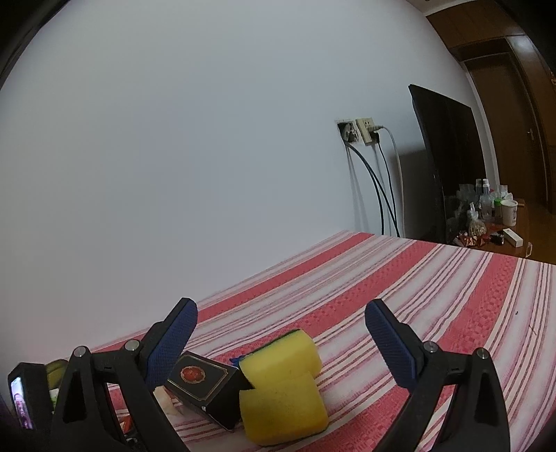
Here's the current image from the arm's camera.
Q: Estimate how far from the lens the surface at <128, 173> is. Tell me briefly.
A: About 15.2 in from the camera.
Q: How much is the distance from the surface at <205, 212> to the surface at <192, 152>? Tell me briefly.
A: Roughly 5.8 in.
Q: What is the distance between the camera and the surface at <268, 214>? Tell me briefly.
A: 21.6 in from the camera.
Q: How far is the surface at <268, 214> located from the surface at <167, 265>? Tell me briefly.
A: About 11.0 in, straight-line.
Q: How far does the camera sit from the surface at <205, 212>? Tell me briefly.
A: It's about 19.0 in away.
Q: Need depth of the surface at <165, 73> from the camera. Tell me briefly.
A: It's about 14.6 in away.
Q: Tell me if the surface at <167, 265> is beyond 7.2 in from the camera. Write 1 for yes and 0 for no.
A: 1
